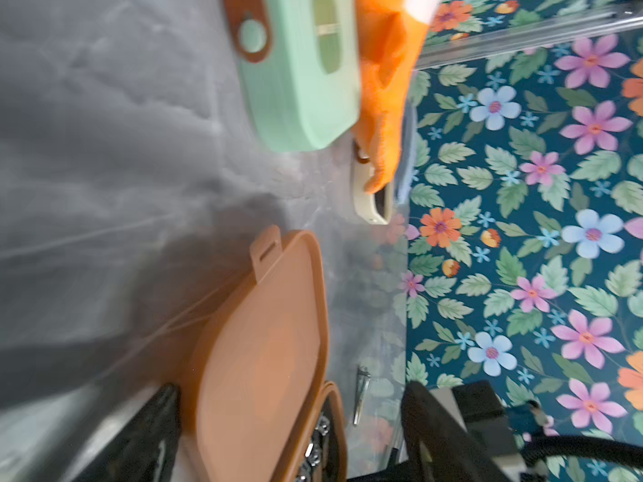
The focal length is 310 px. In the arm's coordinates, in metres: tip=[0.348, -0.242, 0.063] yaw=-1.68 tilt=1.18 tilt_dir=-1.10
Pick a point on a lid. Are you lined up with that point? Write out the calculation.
Lid: pixel (263, 355)
Spot straight below the gripper: (227, 378)
Gap right in the image ≈ 0.023 m
Gap up in the image ≈ 0.001 m
Image right, in the arm's axes = (cos(yaw), sin(yaw)) = (cos(-1.68), sin(-1.68)) = (-0.109, -0.994)
Image up, in the arm's axes = (-sin(yaw), cos(yaw)) = (0.994, -0.109)
Move = gap right * image right + gap up * image up = 0.023 * (-0.109, -0.994) + 0.001 * (0.994, -0.109) = (-0.002, -0.023) m
Goal = tip + move = (0.348, -0.242) + (-0.002, -0.023) = (0.346, -0.265) m
Distance to move = sqrt((-0.002)^2 + (-0.023)^2) = 0.023 m
Lined up (within 0.02 m)? 0.023 >= 0.02, so no
